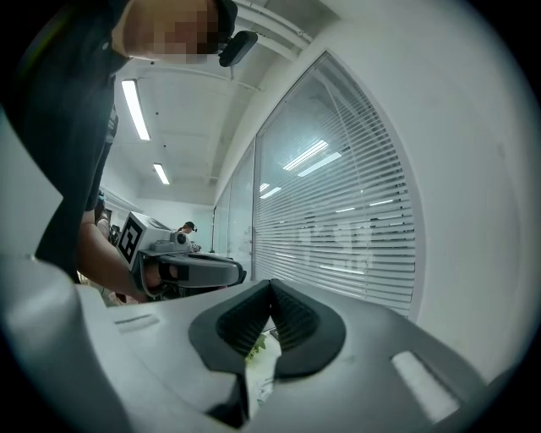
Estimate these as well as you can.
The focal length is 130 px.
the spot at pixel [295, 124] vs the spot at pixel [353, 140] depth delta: 359 mm
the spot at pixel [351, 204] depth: 459 mm
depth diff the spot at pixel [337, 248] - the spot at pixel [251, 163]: -989 mm
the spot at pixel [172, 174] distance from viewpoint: 4317 mm
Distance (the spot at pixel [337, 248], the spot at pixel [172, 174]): 6050 mm
